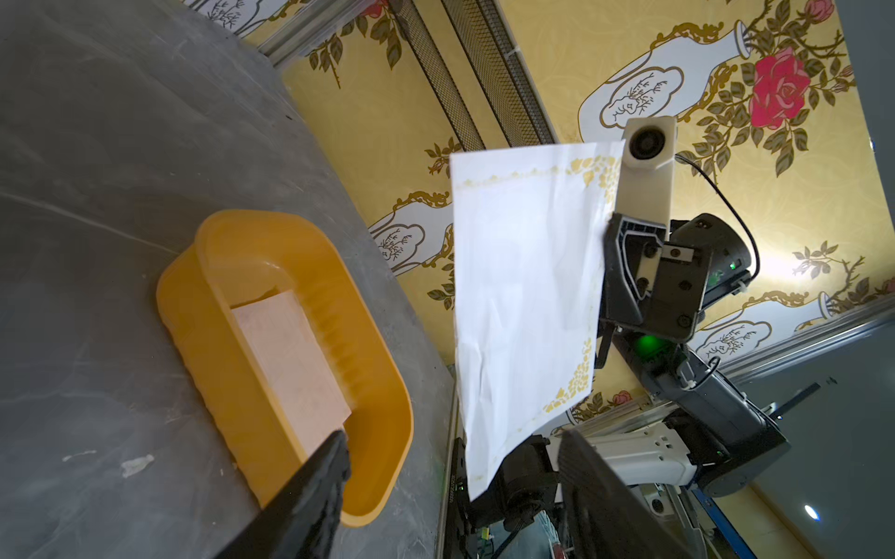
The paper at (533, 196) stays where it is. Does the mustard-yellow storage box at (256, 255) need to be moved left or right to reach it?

Right.

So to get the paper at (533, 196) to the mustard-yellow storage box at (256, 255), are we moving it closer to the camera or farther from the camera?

Farther.

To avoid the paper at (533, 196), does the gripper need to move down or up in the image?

Down.

